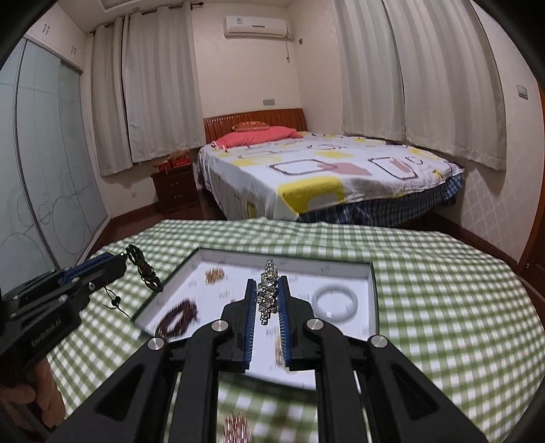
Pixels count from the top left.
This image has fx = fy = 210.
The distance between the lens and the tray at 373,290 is 25.6 cm.
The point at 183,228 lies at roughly 62.4 cm from the camera.
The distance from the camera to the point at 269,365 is 21.0 cm.
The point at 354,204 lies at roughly 62.6 cm from the camera.
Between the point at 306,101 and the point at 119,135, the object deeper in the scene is the point at 306,101.
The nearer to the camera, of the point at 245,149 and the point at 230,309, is the point at 230,309.
